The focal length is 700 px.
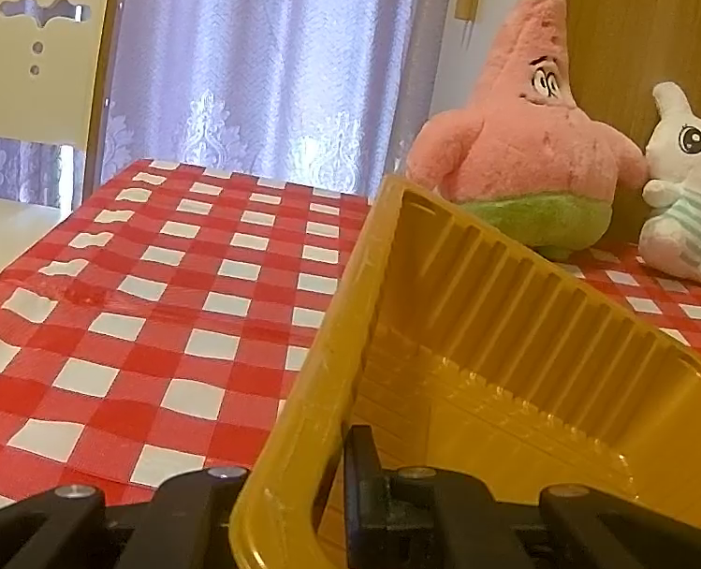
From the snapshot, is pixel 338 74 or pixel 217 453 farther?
pixel 338 74

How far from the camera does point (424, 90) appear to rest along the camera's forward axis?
58.25 inches

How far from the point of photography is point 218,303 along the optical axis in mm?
425

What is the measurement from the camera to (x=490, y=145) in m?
0.557

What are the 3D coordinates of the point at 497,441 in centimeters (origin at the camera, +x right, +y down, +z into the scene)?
(6.7, 7.2, 31.0)

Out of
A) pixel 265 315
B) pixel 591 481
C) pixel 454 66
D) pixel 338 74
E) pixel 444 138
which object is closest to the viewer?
pixel 591 481

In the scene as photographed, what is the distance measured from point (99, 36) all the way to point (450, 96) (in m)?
0.752

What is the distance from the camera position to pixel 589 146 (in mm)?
563

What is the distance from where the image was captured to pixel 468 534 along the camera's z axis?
0.277 ft

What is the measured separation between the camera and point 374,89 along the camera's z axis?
1485 millimetres

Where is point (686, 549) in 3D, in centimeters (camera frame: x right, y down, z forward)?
(4.1, 3.2, 7.3)

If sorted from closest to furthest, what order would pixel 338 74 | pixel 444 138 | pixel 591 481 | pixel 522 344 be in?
pixel 591 481
pixel 522 344
pixel 444 138
pixel 338 74

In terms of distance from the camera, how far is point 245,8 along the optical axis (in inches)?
56.15

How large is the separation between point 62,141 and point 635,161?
1.227m

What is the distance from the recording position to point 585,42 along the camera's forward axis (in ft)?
2.066

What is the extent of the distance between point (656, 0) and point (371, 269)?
1.866 feet

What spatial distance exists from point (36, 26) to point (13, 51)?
0.078m

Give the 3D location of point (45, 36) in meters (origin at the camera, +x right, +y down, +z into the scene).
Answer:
(-0.666, -0.542, 1.356)

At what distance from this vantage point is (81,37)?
1353 millimetres

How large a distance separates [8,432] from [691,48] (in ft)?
2.247

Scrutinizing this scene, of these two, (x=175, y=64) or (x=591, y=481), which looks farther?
(x=175, y=64)

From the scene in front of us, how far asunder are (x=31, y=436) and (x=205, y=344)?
12.4cm

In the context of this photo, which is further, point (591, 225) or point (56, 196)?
point (56, 196)
